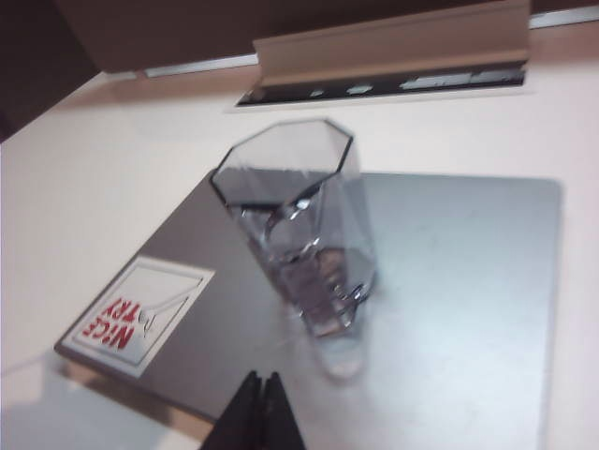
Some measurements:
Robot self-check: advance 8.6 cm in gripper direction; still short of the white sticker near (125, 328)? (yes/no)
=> yes
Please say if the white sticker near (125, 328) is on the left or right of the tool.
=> Should be left.
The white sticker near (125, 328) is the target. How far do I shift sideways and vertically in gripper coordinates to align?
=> It's 12.7 cm to the left and 14.9 cm down.
